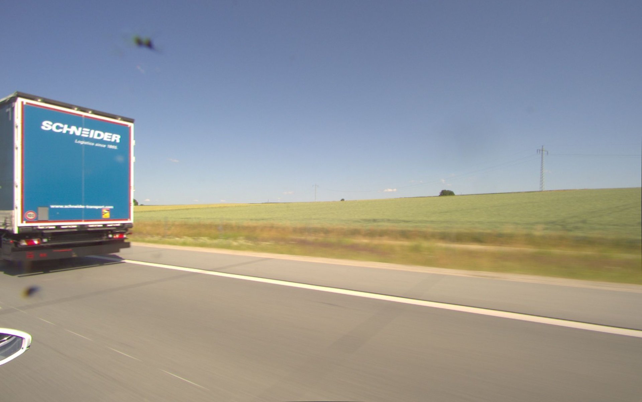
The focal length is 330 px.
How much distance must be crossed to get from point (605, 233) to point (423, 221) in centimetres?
1385

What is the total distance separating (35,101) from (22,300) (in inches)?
151

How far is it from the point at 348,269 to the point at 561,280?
4.63 metres

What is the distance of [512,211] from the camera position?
42941 millimetres

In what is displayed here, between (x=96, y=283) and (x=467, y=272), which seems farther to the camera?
(x=467, y=272)

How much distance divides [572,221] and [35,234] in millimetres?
34292

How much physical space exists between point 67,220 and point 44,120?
2017mm

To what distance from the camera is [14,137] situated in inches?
287

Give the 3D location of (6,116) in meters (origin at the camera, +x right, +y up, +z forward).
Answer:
(-7.18, 1.99, 7.48)

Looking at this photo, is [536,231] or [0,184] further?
[536,231]

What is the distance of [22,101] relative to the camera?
7131 mm

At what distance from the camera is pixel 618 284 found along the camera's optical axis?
7017 mm

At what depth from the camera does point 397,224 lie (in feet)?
93.6

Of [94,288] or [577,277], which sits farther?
[577,277]

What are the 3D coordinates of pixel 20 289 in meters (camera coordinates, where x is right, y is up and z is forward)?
(-5.81, -1.52, 6.33)

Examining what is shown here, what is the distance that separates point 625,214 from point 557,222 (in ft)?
36.1

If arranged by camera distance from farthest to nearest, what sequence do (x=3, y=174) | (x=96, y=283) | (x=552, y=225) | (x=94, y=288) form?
(x=552, y=225), (x=3, y=174), (x=96, y=283), (x=94, y=288)

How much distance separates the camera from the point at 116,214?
824 cm

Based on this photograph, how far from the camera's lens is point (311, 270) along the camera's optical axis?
8.15 m

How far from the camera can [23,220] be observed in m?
6.89

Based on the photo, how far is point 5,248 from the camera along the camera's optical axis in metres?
7.88

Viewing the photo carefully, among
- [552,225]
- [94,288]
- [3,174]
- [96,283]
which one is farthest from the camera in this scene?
[552,225]

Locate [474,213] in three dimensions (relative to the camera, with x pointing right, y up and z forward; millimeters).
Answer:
(19234, -752, 41190)
